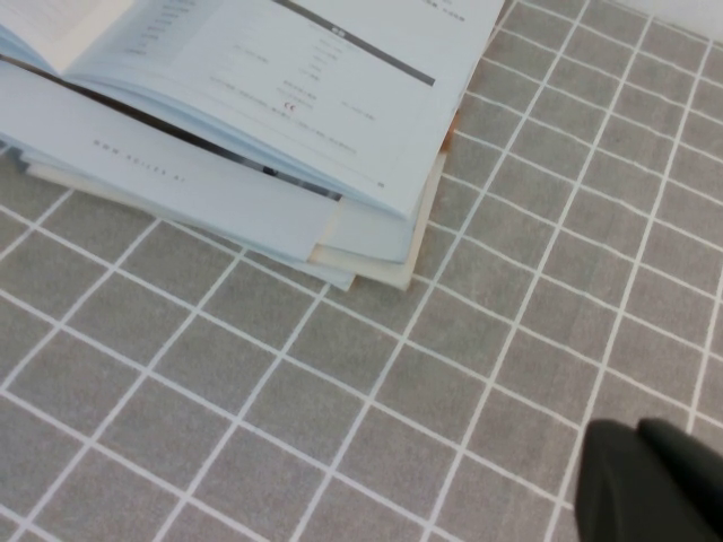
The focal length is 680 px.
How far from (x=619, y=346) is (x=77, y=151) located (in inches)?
11.97

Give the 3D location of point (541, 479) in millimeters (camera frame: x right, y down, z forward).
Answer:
(85, 90, 322)

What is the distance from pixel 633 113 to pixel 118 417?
1.251 feet

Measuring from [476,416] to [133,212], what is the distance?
20.5 cm

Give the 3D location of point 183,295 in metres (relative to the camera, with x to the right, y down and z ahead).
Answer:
(-0.088, 0.005, 0.342)

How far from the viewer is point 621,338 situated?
1.218 ft

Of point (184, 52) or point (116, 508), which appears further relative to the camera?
point (184, 52)

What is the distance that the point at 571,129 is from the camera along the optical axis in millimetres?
454

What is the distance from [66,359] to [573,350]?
251mm

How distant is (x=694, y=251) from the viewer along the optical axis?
1.356 ft

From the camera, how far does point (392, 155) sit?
0.39m

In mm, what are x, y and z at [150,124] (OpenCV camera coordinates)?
(-114, -88, 377)

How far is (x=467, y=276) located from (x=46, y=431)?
0.22 meters

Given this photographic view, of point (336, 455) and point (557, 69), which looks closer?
point (336, 455)

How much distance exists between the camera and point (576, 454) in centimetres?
33.1

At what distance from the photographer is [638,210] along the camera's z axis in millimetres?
424

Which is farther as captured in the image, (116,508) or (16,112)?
(16,112)

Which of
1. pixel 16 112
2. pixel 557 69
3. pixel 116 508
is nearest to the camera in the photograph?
pixel 116 508

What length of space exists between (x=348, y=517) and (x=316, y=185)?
175 millimetres

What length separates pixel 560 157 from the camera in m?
0.44

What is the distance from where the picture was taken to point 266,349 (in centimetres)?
33.4

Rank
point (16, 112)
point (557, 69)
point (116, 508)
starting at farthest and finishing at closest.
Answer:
point (557, 69)
point (16, 112)
point (116, 508)

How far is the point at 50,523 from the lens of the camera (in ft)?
0.91
